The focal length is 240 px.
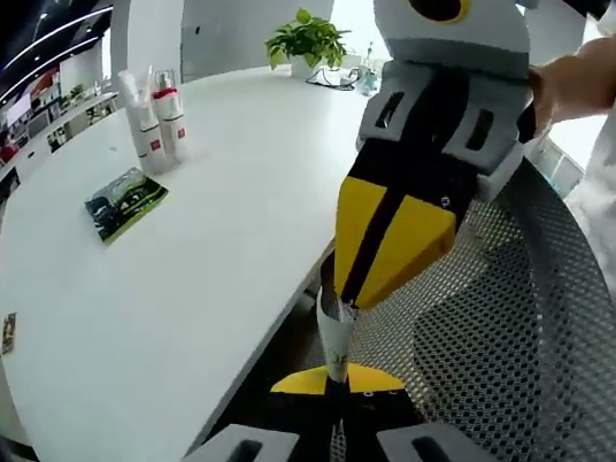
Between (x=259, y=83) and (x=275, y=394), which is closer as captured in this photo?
(x=275, y=394)

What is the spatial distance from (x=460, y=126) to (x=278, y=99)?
0.69 m

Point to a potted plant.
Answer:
[308,41]

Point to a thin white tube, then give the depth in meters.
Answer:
(333, 335), 0.083 meters

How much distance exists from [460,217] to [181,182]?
34.9cm

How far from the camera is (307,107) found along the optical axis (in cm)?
61.1

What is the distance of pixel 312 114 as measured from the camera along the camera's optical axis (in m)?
0.56

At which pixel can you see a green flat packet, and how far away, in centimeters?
(126, 202), 27.5 centimeters

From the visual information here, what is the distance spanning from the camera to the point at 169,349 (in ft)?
0.52

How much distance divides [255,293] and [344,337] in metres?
0.14

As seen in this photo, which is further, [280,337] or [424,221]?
[280,337]

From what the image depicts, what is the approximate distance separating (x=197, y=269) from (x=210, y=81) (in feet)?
3.62

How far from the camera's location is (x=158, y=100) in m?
0.28

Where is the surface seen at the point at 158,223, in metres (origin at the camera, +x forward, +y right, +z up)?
(0.257, -0.184, 0.013)

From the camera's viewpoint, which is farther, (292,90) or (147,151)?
(292,90)

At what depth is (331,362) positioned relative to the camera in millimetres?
85

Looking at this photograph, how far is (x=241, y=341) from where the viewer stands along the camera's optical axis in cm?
17.3

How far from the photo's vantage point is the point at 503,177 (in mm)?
71

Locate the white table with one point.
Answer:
[218,263]

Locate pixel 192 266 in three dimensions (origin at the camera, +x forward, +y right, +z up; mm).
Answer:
(220, -115, -32)

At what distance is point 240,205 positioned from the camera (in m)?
0.29
